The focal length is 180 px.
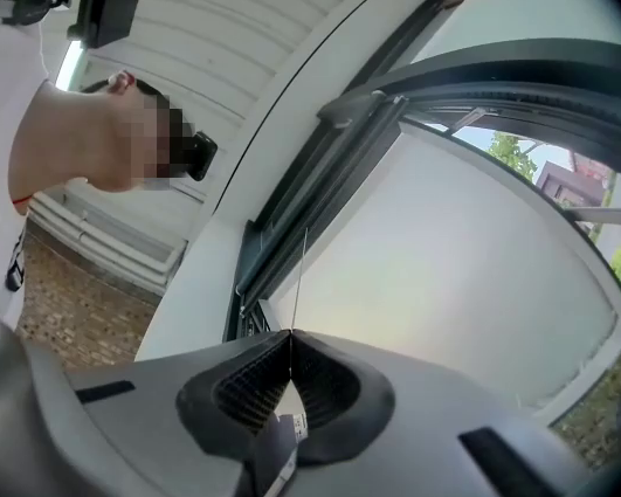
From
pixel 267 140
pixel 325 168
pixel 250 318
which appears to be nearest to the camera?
pixel 325 168

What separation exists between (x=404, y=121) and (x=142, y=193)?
2009 millimetres

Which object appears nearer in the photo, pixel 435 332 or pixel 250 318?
pixel 435 332

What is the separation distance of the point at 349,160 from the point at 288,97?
885 millimetres

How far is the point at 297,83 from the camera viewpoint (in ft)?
2.909

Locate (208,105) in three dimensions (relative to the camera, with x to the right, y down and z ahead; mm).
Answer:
(-761, -1103, 1001)

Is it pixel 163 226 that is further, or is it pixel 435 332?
pixel 163 226

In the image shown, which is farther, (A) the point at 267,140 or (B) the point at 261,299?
(A) the point at 267,140

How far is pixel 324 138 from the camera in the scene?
3.424 ft

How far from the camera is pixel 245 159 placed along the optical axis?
3.576 ft

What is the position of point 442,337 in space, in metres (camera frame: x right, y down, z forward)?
(0.293, 0.195, 0.327)

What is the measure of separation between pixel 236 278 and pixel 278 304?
27.2 centimetres

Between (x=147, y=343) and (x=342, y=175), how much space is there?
754mm

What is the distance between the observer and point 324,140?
104.2 centimetres

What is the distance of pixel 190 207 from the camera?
1.419 metres

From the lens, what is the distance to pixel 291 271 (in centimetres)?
66.2

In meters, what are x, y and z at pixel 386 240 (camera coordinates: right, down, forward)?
(0.205, -0.021, 0.465)

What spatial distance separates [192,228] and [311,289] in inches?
60.54

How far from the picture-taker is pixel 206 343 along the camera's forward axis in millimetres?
489

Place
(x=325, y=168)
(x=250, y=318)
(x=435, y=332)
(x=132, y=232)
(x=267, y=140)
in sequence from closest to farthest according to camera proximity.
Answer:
(x=435, y=332) < (x=325, y=168) < (x=250, y=318) < (x=267, y=140) < (x=132, y=232)

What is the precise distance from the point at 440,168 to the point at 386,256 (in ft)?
0.886

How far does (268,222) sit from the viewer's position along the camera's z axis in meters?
1.299

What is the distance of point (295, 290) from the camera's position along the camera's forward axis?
0.639 metres
